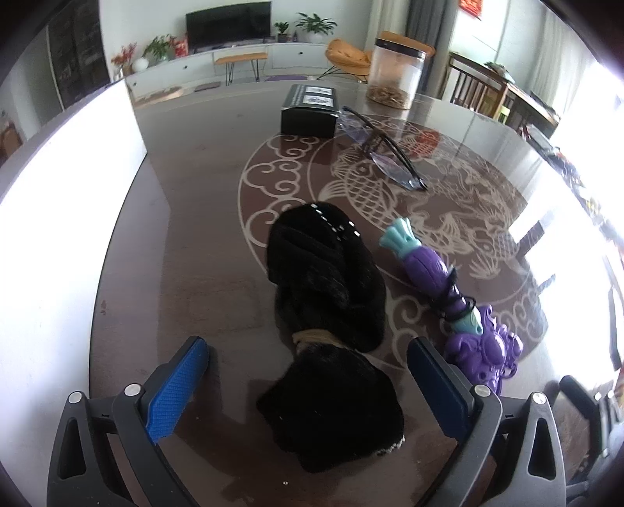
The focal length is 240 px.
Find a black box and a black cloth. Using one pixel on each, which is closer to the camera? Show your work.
Black box: pixel (311, 106), depth ≈ 20.4 cm
Black cloth: pixel (328, 279), depth ≈ 9.2 cm
Comparison: 9.2 < 20.4
Closer to the camera: black cloth
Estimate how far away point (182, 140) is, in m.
0.227
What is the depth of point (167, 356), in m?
0.112
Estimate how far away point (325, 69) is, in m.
1.945
